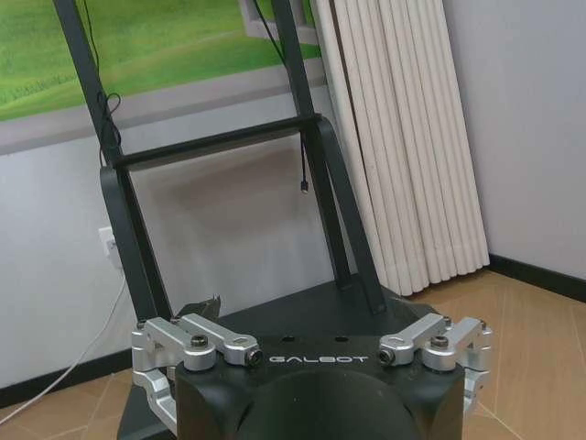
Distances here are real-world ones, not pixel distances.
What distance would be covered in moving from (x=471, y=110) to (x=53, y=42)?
1166 mm

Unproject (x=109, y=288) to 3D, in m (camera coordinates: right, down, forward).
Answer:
(-0.523, 0.189, 1.040)

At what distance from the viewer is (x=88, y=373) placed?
1.051 metres

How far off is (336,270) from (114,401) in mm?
690

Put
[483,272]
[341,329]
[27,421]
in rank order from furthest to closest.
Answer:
[483,272]
[27,421]
[341,329]

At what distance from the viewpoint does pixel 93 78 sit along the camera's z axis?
83.8 centimetres

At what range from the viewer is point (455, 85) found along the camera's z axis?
3.370ft

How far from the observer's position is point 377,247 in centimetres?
104.1

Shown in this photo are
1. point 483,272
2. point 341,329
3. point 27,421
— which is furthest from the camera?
point 483,272

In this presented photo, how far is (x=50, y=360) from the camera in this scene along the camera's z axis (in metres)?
1.032

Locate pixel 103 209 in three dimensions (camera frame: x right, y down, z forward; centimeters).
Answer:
(-52.4, -4.0, 100.6)

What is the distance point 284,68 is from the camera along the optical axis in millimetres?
1066

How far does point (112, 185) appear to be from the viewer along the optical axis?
773 mm

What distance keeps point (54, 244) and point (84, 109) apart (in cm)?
38.3

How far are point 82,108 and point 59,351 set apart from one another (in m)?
0.698

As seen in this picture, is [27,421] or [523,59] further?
[27,421]

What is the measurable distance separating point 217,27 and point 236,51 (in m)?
0.082

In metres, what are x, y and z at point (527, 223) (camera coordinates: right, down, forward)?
(0.655, -0.001, 0.971)

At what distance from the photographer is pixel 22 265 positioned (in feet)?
3.231

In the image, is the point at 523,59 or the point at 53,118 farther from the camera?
the point at 53,118

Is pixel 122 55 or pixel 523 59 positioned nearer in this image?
pixel 523 59

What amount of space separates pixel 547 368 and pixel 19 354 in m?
1.312

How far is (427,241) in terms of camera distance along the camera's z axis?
3.519 ft
